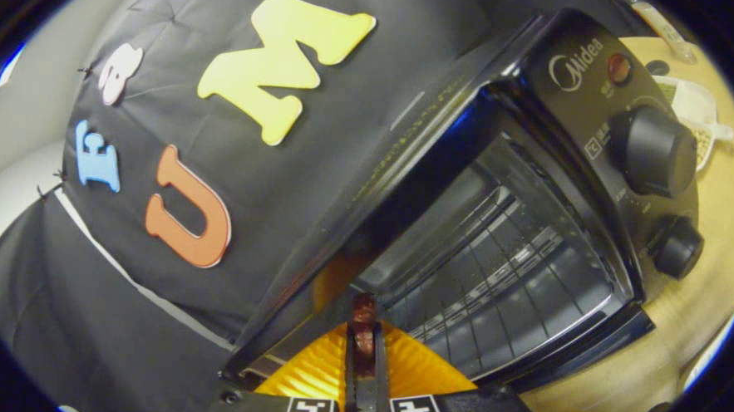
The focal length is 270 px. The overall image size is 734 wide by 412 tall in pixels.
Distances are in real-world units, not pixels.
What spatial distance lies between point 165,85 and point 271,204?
1.609ft

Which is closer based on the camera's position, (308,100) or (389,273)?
(389,273)

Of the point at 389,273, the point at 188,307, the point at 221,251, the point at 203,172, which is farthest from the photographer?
the point at 188,307

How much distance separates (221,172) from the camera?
517 mm

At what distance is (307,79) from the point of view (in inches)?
17.42

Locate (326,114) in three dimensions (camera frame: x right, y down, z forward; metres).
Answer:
(-0.074, -0.193, 0.459)

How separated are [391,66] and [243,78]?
30.4 cm

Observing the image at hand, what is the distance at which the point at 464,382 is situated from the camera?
0.074 m

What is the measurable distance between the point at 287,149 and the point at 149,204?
1.568ft

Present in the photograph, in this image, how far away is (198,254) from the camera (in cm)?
59.2

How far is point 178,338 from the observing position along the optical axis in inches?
24.13

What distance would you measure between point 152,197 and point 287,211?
16.94 inches

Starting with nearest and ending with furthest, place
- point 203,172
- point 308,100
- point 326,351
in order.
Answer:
point 326,351 < point 308,100 < point 203,172

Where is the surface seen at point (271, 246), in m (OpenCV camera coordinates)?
(-0.209, 0.100, 0.555)

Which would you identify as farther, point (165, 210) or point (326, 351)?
point (165, 210)

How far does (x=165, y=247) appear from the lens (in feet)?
1.974

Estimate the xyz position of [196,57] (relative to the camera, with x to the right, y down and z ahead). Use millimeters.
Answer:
(-410, -423, 444)

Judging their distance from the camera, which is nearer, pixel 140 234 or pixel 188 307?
pixel 140 234

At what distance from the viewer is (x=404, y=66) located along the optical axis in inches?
16.19

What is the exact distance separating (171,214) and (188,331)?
0.492 meters

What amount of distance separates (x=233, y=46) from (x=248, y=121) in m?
0.227

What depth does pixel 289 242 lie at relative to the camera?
0.546 m

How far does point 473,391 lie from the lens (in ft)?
0.204
